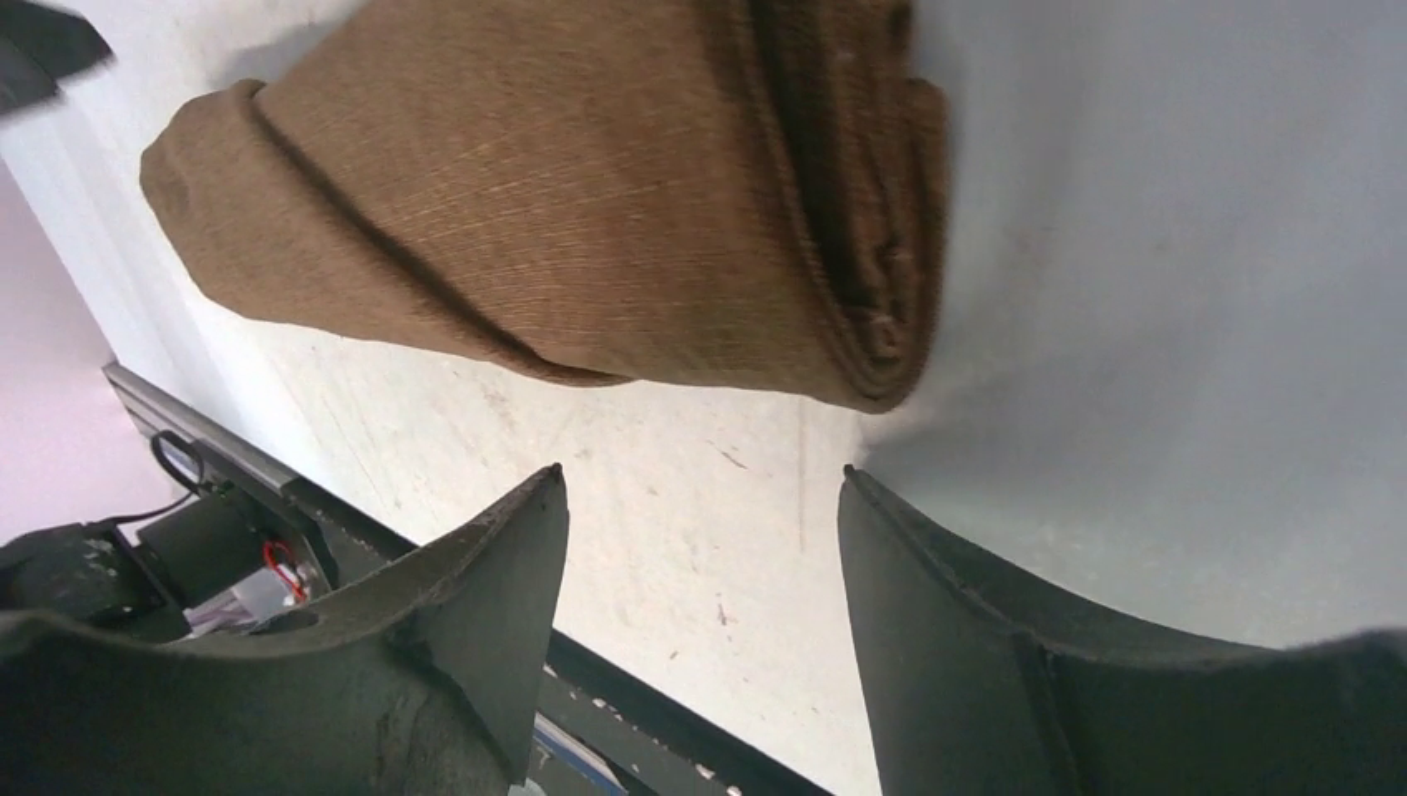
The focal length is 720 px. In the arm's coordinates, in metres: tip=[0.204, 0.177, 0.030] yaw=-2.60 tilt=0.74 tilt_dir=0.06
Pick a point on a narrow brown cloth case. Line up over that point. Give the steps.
Narrow brown cloth case: pixel (588, 191)
Going straight down, the gripper lands at: (757, 435)
Gap right in the image ≈ -0.014 m
Gap up in the image ≈ 0.061 m
Image right, in the arm's axes = (cos(yaw), sin(yaw)) = (cos(-2.60), sin(-2.60)) = (-0.857, -0.516)
Image up, in the arm's axes = (-sin(yaw), cos(yaw)) = (0.516, -0.857)
Move = gap right * image right + gap up * image up = -0.014 * (-0.857, -0.516) + 0.061 * (0.516, -0.857) = (0.043, -0.045) m
New position = tip + move = (0.204, 0.177) + (0.043, -0.045) = (0.247, 0.132) m
Length of the move = sqrt(0.043^2 + (-0.045)^2) = 0.062 m
Lined up before moving (within 0.02 m)? 0.062 >= 0.02, so no
